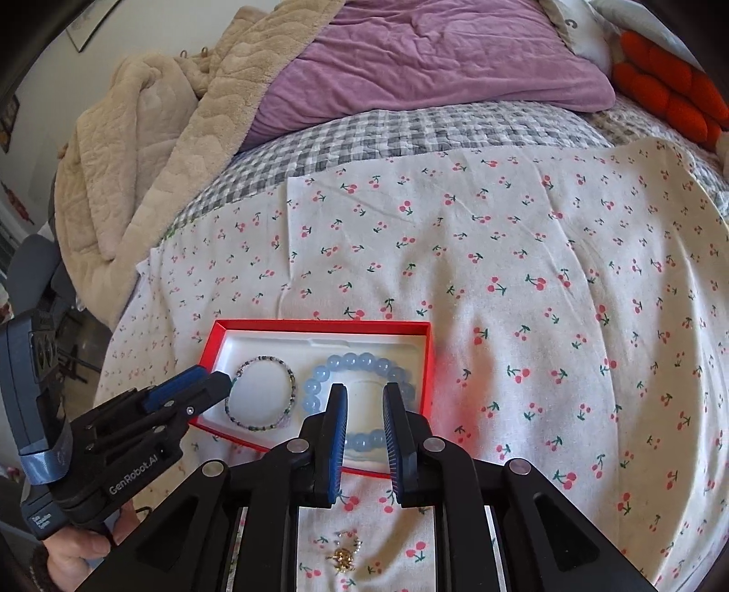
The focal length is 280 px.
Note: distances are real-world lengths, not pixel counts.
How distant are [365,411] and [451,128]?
0.35 meters

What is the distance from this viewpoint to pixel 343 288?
24.7 centimetres

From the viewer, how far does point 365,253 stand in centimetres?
26.2

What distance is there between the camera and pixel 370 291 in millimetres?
240

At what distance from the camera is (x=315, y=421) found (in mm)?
94

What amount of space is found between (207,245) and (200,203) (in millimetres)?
124

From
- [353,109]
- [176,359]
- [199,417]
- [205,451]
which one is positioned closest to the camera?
[199,417]

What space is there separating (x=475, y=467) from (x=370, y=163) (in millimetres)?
308

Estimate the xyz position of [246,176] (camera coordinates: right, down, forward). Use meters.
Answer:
(-0.183, -0.220, 0.363)

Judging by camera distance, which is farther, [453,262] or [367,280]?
[367,280]

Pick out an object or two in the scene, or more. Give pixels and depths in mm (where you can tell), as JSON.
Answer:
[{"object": "thin green-beaded bracelet", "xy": [262, 358]}, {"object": "chunky pale blue bead bracelet", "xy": [360, 362]}, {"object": "beige blanket", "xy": [151, 137]}, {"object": "white liner", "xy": [319, 344], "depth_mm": 195}]

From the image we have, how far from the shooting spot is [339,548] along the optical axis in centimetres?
15.0

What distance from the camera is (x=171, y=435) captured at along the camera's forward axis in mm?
102

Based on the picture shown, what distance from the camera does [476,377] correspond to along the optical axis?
18.2 centimetres

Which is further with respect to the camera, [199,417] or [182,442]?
[182,442]

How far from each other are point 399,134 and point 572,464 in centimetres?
39.7

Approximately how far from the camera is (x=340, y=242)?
0.28m

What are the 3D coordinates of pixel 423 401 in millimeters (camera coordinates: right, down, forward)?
(32, 44, 146)
